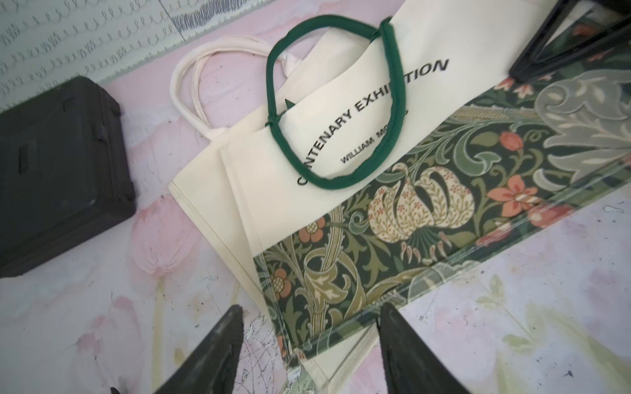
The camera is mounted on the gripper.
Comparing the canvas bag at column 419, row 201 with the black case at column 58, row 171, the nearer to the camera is the canvas bag.
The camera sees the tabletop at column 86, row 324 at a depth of 0.282 m.
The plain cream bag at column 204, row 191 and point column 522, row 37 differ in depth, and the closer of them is point column 522, row 37.
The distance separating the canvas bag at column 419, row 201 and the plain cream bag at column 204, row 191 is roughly 0.282 m.
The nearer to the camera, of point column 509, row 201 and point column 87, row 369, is point column 509, row 201.
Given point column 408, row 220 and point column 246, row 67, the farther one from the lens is point column 246, row 67.
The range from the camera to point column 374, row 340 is 0.236 m.
